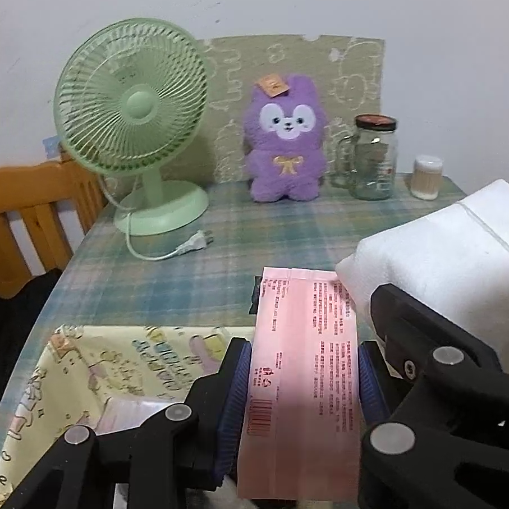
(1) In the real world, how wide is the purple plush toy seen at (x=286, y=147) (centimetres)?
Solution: 13.1 cm
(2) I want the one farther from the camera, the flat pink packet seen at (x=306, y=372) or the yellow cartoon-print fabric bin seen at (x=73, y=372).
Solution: the yellow cartoon-print fabric bin
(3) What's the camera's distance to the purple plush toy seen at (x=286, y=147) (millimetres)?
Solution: 536 mm
